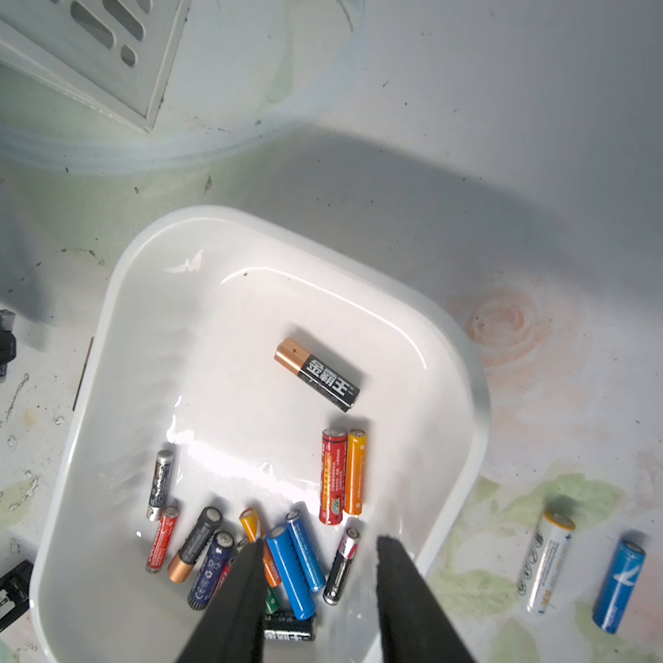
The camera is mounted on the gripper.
In the gripper frame, the vertical correction needed to align with the silver-blue battery @ <308, 560> is 11.9 cm down.
Relative to my fingers, the red battery @ <333, 438> is on my right.
The remaining forward travel before the fingers are even with the white battery @ <551, 537> is 6.4 cm.
In the wrist camera view, aligning the jaws with the blue battery @ <629, 558> takes a move of 15.6 cm right and 8.3 cm down.
With respect to the gripper tips, the lateral displacement of the white battery @ <551, 537> is 12.0 cm right.
In the gripper's forward direction, the gap from the tips to the red battery @ <333, 438> measures 9.8 cm.
